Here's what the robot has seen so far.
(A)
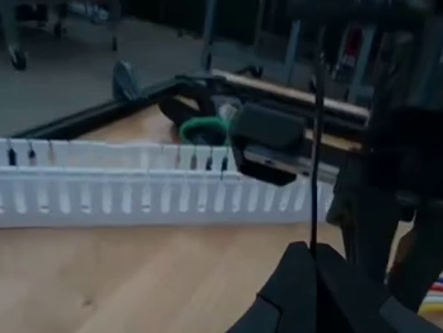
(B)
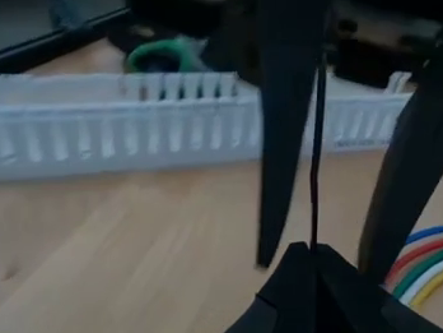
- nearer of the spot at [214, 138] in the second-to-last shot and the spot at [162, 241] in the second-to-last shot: The spot at [162, 241] in the second-to-last shot.
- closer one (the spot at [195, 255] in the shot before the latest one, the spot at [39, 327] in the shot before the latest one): The spot at [39, 327] in the shot before the latest one.
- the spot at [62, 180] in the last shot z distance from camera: 0.276 m.
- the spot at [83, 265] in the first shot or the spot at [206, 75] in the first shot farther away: The spot at [206, 75] in the first shot.
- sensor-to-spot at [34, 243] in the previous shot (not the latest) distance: 0.301 m.
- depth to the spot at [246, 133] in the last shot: 0.293 m.
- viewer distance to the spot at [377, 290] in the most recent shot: 0.074 m.
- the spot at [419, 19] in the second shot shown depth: 0.118 m.
